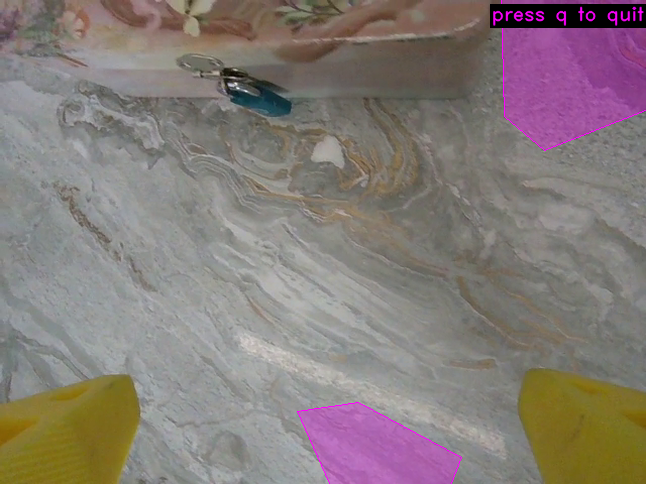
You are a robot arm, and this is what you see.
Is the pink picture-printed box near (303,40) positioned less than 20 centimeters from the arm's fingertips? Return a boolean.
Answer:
True
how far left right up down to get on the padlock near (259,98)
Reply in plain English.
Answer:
The move is 3.5 centimeters left and 5.2 centimeters up.
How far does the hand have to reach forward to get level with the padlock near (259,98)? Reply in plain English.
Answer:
Estimated 15.2 centimeters.
